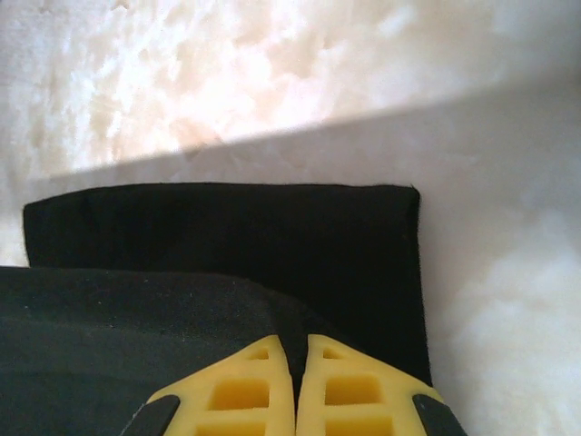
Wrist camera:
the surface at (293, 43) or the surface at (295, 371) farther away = surface at (293, 43)
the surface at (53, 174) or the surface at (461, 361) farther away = surface at (53, 174)
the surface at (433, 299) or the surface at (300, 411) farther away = surface at (433, 299)
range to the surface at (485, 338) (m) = 0.140
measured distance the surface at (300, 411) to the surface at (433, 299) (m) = 0.106
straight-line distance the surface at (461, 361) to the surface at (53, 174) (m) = 0.394
